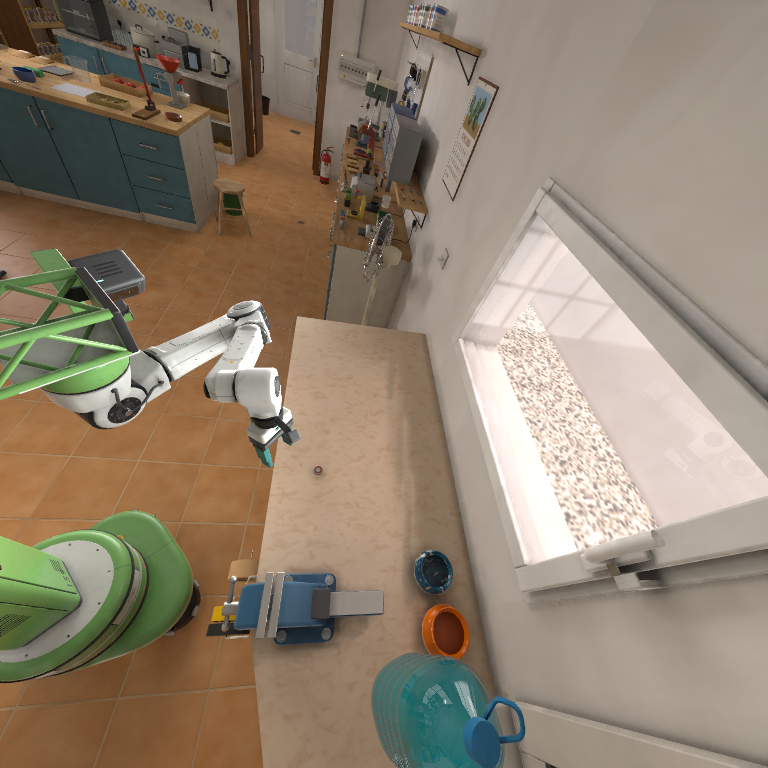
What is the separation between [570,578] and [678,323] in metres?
0.513

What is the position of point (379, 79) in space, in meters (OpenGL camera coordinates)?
(-0.053, 3.561, -3.551)

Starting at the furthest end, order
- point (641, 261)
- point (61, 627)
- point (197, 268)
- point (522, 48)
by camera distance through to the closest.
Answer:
point (197, 268) > point (522, 48) > point (61, 627) > point (641, 261)

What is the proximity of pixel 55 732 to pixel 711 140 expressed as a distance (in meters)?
2.453

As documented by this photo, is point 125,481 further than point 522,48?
Yes

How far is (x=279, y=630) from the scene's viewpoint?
75.7cm

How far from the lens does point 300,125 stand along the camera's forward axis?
6638 millimetres

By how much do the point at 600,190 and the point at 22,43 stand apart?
7.545 metres

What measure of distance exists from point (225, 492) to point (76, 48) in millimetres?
5514

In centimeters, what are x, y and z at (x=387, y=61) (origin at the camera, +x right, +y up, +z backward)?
(4.7, 433.9, -408.5)

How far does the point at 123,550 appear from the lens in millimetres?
1073

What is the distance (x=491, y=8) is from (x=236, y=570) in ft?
8.448

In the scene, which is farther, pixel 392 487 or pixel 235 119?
pixel 235 119

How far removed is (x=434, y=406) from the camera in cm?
139.1

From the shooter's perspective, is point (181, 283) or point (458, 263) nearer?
point (458, 263)

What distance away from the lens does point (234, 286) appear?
2819 millimetres

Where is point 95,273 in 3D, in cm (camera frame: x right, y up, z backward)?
(-57.3, 22.0, -60.3)

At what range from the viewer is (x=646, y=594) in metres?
0.505

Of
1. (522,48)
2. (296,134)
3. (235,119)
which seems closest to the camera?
(522,48)

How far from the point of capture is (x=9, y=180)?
274.0cm

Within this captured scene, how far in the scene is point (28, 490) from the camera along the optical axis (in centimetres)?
149.7

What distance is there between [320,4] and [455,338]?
8.169 metres

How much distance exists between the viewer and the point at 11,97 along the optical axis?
2332mm
